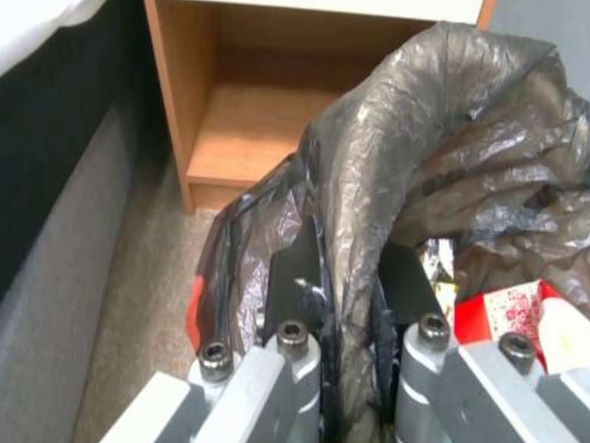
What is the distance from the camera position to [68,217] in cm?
41.9

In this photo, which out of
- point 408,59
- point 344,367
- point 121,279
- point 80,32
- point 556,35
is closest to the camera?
point 344,367

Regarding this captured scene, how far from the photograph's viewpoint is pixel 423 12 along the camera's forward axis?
0.431m

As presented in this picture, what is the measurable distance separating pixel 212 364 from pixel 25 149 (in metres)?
0.332

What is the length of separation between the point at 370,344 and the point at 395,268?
0.070 feet

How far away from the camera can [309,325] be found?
106mm

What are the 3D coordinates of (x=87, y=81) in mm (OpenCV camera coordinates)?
(-236, -119, 421)

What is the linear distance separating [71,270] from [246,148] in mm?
292

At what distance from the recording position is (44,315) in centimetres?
37.3

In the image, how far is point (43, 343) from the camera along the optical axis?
1.215ft

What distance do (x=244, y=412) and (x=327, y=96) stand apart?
2.184 ft

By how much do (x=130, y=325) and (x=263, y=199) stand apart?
0.424m

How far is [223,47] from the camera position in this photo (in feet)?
2.529

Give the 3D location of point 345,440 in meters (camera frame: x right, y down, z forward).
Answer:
(0.014, 0.046, 0.103)

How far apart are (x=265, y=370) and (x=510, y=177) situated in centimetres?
18.8

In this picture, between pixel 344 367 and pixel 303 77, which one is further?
pixel 303 77

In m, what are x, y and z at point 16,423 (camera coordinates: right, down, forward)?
(-0.257, 0.140, 0.329)

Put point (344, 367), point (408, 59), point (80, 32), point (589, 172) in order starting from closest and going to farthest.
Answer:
1. point (344, 367)
2. point (408, 59)
3. point (589, 172)
4. point (80, 32)

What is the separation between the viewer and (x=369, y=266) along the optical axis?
11.1 cm

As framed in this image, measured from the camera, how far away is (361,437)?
0.102 m

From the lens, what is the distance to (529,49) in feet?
0.585

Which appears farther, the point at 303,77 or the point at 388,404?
the point at 303,77
